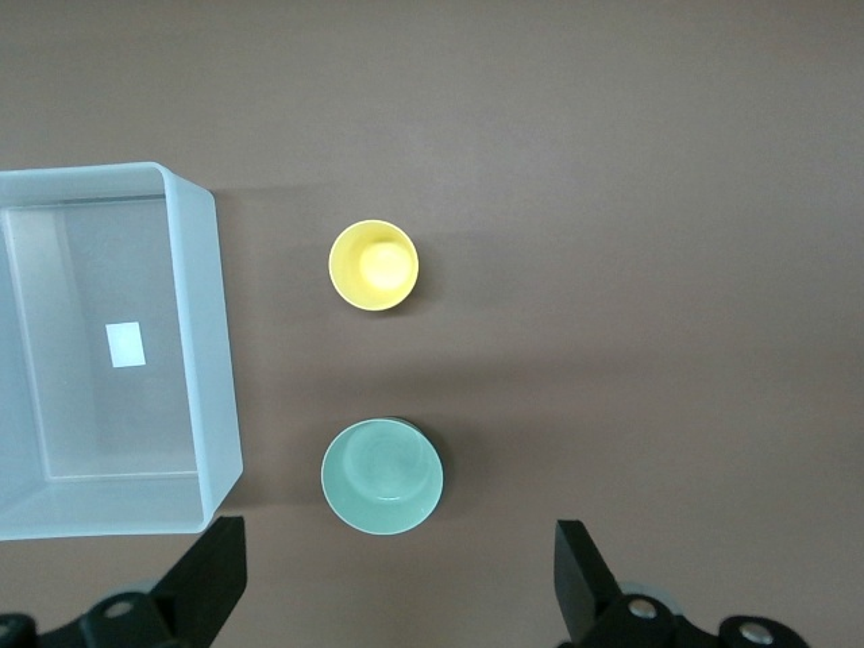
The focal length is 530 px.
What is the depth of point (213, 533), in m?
0.135
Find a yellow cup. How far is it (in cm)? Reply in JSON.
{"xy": [373, 255], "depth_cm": 52.1}
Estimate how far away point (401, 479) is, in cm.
56.3
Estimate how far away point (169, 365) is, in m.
0.545
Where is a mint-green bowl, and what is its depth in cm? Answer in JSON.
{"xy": [382, 473], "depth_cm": 56.2}
